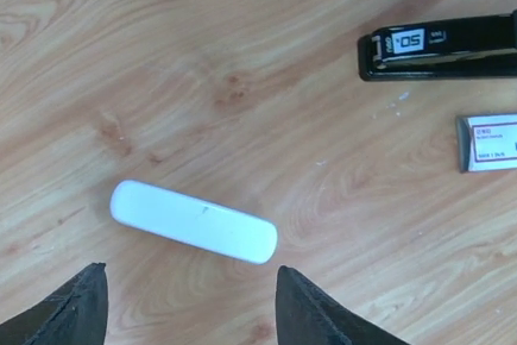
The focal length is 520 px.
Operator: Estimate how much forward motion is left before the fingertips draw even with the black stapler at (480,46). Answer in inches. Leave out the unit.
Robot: 8.1
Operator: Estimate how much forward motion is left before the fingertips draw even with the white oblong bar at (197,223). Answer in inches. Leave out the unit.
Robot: 4.3
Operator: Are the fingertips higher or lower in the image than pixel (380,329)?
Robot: higher
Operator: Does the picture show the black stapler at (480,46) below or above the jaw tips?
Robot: above
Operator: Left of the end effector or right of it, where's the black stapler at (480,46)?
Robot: right
